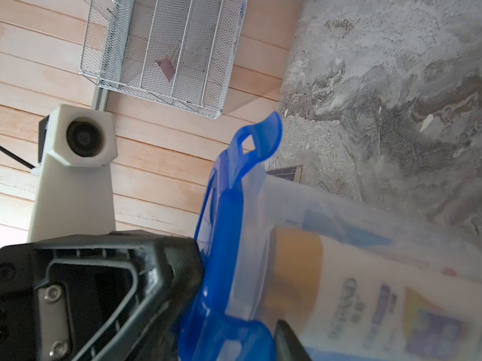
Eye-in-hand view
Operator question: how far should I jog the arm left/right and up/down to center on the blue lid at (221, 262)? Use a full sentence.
To face the blue lid at (221, 262) head-on, the hand should translate 0.1 cm left and 2.7 cm up.
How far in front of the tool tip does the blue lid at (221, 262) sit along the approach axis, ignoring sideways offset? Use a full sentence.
Along the tool axis, the blue lid at (221, 262) sits beyond the tool tip by 0.5 cm.
